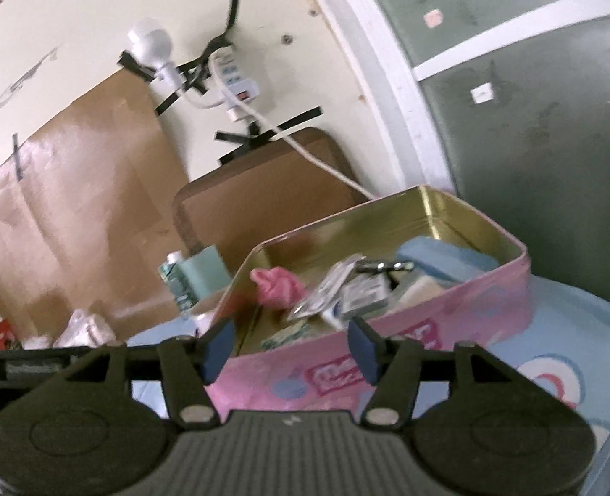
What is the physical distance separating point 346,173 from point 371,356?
1.736 ft

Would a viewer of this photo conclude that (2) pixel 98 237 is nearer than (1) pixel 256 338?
No

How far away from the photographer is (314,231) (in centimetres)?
48.5

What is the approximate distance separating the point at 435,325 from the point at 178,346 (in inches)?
6.50

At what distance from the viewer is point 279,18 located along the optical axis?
0.53 meters

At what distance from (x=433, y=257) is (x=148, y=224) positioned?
545mm

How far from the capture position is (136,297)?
617mm

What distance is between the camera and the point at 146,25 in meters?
0.40

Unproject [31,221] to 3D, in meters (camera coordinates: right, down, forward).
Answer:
(-0.671, -0.066, 0.540)

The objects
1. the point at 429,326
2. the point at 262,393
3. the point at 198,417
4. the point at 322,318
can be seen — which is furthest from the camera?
the point at 322,318

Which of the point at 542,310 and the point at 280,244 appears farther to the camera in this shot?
the point at 280,244

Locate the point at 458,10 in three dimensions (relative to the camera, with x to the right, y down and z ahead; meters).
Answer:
(0.187, -0.279, 0.253)

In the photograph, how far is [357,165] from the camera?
611 mm

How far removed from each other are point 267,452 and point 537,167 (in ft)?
1.27

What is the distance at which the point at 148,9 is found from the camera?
47.8 centimetres

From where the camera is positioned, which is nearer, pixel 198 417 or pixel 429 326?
pixel 198 417

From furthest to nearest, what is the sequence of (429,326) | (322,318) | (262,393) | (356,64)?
1. (356,64)
2. (322,318)
3. (262,393)
4. (429,326)

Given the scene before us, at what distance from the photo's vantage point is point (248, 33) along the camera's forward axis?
0.53 metres

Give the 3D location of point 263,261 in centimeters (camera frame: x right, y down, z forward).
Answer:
(-6.6, 2.1, 48.6)

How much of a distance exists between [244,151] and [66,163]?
0.41m

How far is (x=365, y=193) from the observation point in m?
0.54

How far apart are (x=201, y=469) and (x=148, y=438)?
0.041 ft

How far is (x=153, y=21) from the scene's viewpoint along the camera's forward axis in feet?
1.33
